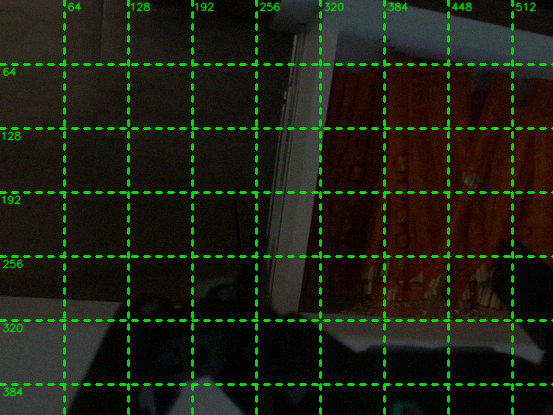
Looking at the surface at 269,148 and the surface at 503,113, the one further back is the surface at 269,148.
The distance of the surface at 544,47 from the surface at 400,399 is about 37.1 cm.
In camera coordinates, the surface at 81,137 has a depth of 107.8 cm.
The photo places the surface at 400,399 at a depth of 6.9 cm.
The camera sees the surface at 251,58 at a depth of 108.3 cm.
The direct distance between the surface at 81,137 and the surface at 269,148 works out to 46.8 cm.
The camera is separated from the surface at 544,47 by 33.6 cm.
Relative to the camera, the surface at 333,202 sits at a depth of 42.2 cm.
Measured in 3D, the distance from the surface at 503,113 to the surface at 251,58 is 77.8 cm.
